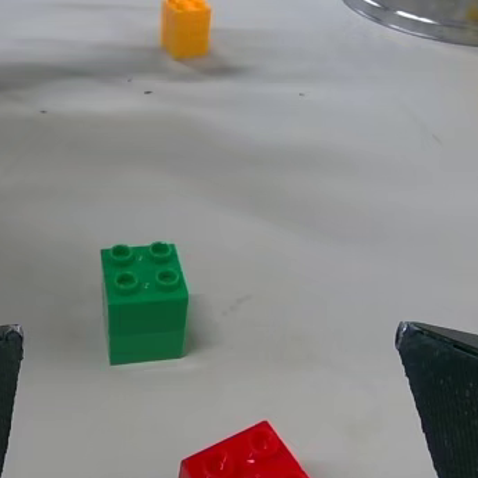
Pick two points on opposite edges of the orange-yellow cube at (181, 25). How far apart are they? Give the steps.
True size ≈ 3.7 cm
Edges: (161, 25), (209, 25)
Size in the image = 209 - 161 = 48 px
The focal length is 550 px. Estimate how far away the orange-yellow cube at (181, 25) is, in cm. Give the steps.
Depth = focal length · true size / size in the image = 550 · 3.7 / 48 = 42.4 cm
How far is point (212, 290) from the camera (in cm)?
24.6
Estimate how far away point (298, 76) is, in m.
0.42
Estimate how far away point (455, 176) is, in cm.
33.1
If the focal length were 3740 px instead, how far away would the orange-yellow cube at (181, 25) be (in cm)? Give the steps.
Depth = focal length · true size / size in the image = 3740 · 3.7 / 48 = 288.3 cm
